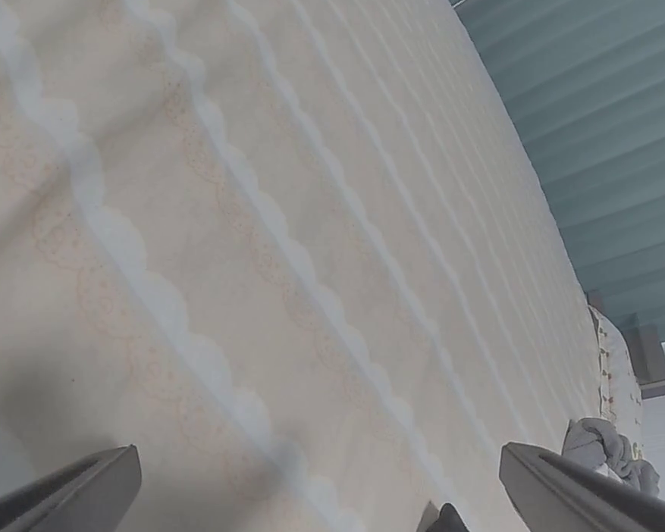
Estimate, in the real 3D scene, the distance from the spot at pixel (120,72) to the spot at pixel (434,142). It's about 0.348 meters.
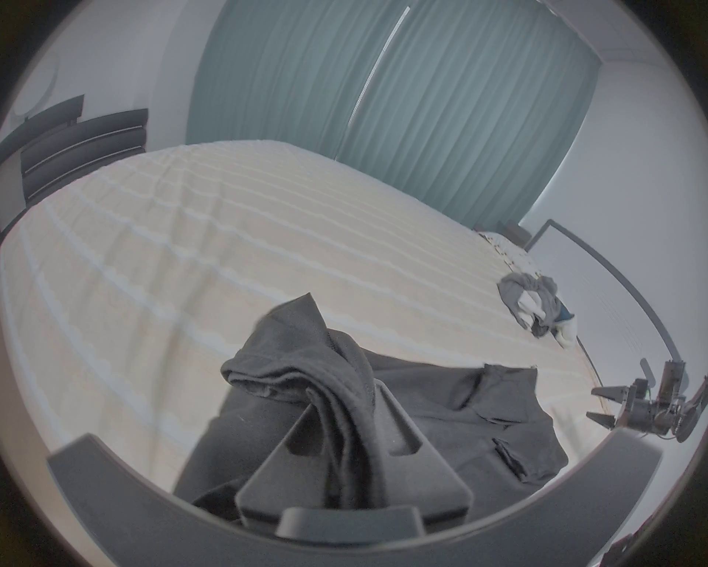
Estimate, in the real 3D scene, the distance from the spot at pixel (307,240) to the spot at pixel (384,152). It's about 1.381 meters.
